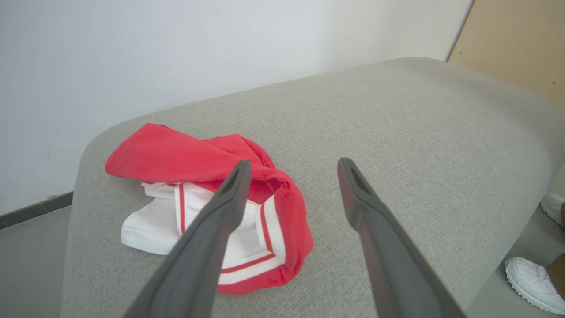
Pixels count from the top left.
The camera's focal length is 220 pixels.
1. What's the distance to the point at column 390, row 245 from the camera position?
Close to 7.0 centimeters.
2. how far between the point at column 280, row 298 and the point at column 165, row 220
About 13.4 centimeters, straight-line.
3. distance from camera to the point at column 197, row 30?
Its depth is about 61.2 centimeters.
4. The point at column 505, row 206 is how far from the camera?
Depth: 27.2 centimeters.
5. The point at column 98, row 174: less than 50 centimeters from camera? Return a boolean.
True
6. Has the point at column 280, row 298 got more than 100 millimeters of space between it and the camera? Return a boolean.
True
